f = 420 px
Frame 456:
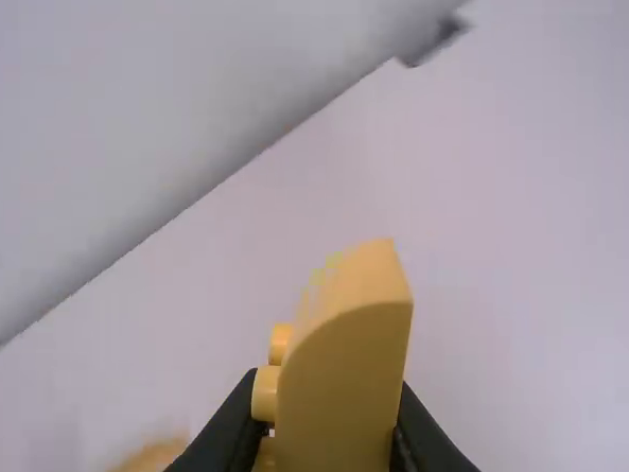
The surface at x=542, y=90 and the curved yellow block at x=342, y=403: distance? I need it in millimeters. 334mm.
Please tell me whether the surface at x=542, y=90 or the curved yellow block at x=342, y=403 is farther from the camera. The surface at x=542, y=90.
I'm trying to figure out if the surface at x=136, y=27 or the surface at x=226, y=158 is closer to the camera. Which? The surface at x=136, y=27.
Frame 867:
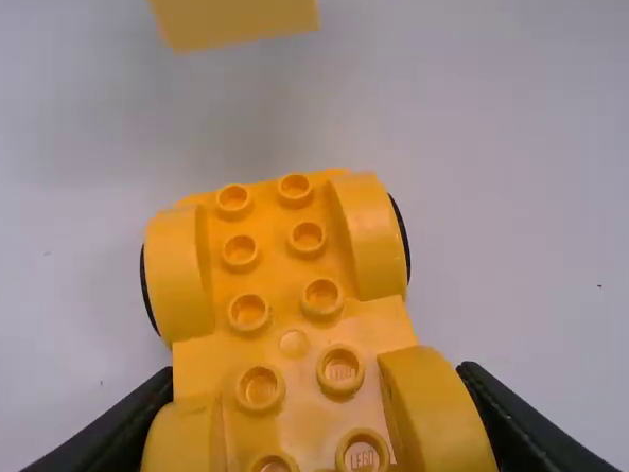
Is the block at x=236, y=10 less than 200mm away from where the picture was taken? Yes.
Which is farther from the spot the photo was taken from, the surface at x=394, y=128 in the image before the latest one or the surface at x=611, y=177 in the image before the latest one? The surface at x=394, y=128 in the image before the latest one.
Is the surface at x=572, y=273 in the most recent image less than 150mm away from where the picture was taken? Yes.
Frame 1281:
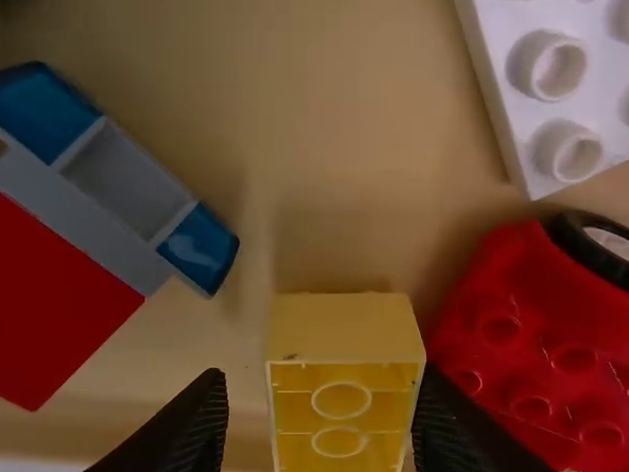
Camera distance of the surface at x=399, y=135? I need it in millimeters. 82mm.
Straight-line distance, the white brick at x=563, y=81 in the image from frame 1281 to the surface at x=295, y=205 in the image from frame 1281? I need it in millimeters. 54mm.
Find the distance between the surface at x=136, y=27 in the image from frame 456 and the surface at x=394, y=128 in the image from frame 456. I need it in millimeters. 216mm.
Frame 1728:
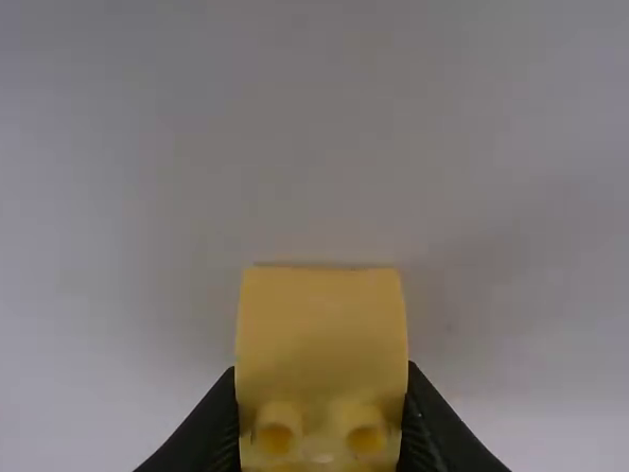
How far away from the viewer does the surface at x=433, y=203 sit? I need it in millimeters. 84mm.
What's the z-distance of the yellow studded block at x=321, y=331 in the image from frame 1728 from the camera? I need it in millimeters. 76mm.
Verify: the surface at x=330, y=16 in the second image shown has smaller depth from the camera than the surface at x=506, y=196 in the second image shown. No.
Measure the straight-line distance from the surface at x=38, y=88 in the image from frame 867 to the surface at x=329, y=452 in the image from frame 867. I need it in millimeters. 190mm.
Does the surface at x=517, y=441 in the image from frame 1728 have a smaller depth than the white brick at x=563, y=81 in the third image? No.
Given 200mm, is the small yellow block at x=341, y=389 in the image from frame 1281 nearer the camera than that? Yes.
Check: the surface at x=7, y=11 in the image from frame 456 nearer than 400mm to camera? Yes.
